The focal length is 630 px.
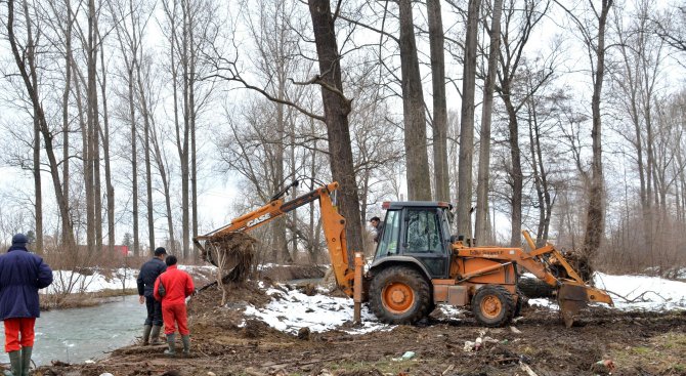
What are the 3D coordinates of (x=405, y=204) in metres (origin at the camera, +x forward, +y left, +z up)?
(12.09, -1.21, -0.32)

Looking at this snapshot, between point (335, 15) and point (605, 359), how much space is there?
1063cm

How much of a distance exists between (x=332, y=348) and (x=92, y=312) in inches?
430

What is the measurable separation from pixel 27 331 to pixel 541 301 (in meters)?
11.2

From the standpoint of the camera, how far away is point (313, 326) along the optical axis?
11859 millimetres

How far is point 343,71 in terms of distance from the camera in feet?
53.7

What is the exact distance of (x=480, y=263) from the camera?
11.9 metres

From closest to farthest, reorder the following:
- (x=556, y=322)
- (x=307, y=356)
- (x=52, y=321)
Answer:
(x=307, y=356), (x=556, y=322), (x=52, y=321)

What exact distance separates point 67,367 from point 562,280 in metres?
8.37

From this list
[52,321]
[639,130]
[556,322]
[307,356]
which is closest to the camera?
[307,356]

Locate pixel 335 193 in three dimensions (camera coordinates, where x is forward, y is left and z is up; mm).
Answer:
(12977, 159, -106)

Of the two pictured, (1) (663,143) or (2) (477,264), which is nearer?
(2) (477,264)

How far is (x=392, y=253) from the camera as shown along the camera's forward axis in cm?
1222

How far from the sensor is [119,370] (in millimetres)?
7477

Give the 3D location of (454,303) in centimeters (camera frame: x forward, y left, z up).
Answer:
(1154, -204, -213)

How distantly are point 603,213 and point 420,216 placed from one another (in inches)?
500

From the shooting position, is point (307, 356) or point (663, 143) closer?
point (307, 356)

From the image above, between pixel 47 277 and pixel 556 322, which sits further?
pixel 556 322

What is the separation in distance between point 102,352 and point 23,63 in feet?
55.9

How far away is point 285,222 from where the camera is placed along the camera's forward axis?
34.5m

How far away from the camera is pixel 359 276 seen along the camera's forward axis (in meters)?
12.1

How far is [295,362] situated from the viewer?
7.72 m

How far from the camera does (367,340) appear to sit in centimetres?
983
